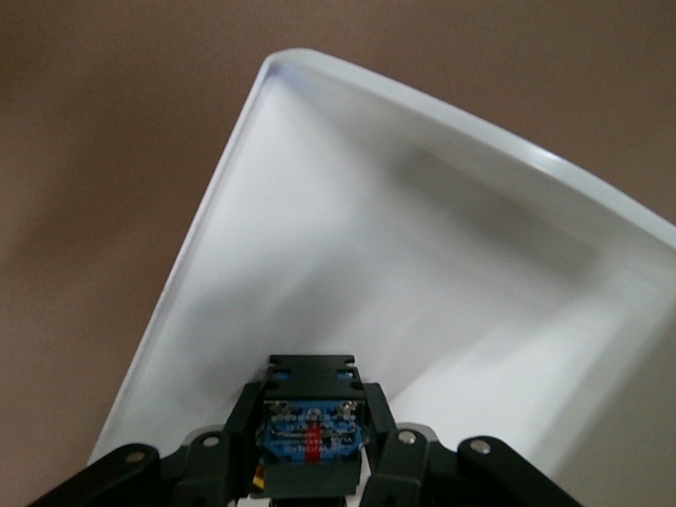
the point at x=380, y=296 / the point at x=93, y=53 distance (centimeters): 22
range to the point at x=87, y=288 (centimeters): 28
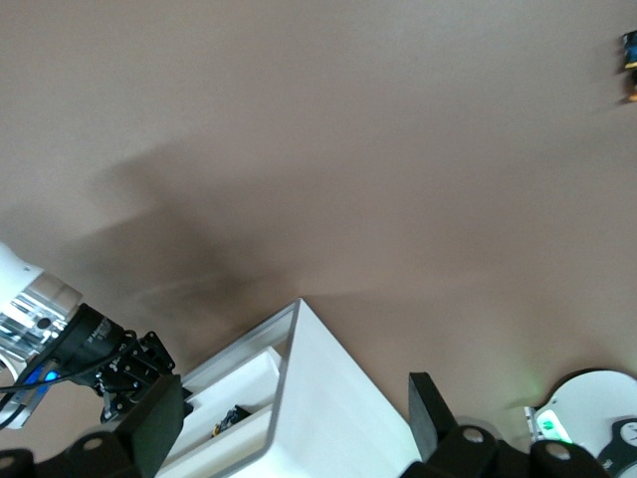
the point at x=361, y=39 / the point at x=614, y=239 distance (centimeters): 44
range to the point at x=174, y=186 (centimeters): 55
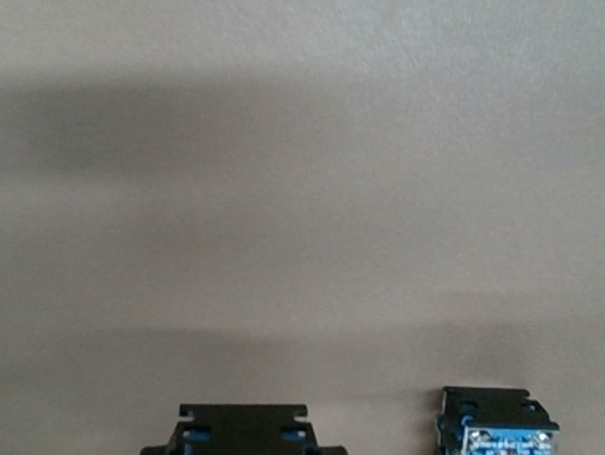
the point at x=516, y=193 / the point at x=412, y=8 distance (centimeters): 7
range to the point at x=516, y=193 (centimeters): 21
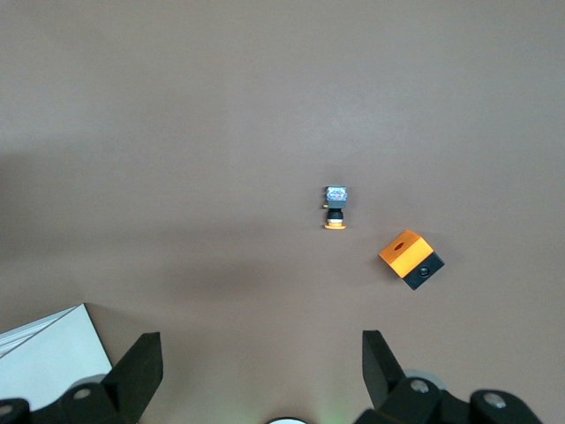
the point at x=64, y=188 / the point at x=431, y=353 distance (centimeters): 79
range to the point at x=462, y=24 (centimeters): 59
